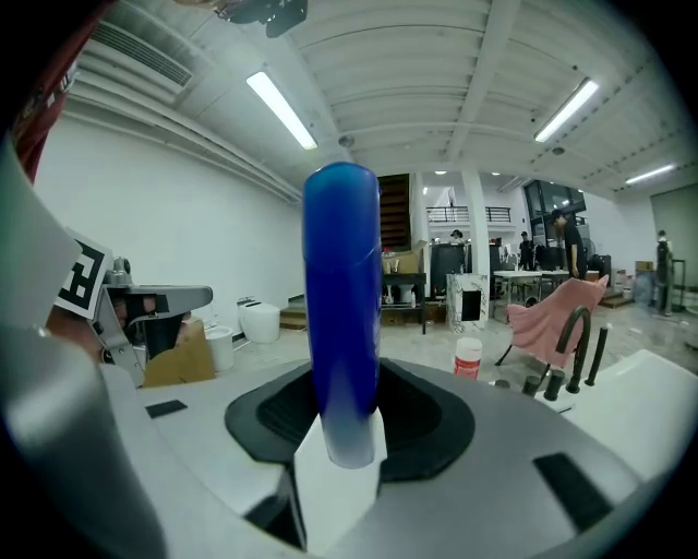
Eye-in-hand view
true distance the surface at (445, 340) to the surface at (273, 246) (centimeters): 326
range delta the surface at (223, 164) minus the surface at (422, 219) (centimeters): -104
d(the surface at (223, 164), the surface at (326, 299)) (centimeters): 286
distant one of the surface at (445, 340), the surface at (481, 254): surface at (481, 254)
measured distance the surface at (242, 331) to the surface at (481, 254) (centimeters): 394
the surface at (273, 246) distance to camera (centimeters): 299
